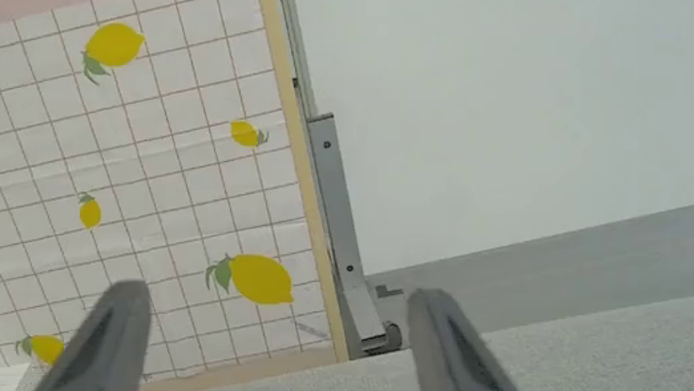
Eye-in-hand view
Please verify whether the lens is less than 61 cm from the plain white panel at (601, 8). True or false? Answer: False.
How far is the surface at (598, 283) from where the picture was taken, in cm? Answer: About 115.9 cm.
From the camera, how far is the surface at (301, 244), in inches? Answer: About 35.9 in.
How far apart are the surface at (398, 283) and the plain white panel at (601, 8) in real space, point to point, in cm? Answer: About 53.0 cm.
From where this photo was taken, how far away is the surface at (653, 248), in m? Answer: About 1.220 m.
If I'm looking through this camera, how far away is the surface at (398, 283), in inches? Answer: About 45.8 in.
